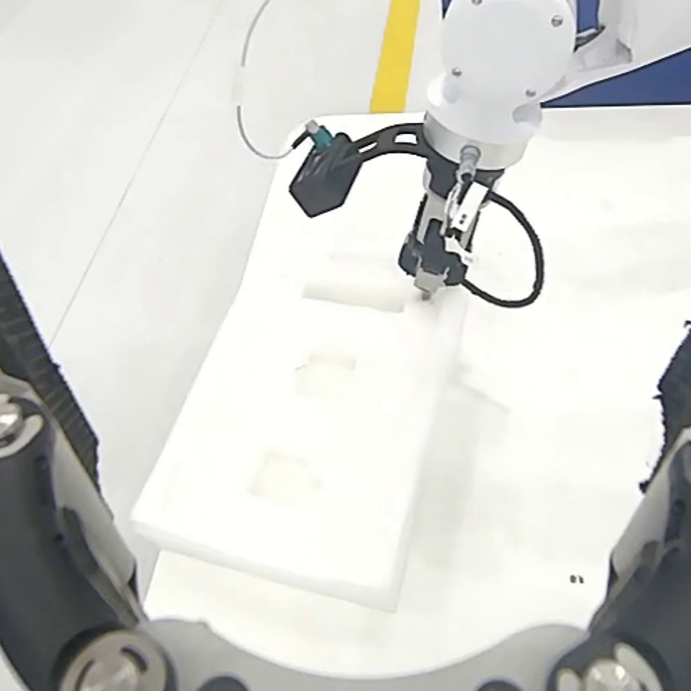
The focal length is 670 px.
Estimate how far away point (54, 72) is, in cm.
218.9
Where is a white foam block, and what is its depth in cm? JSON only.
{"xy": [289, 465], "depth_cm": 50.4}
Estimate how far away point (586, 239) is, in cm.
65.7
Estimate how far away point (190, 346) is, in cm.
137.0
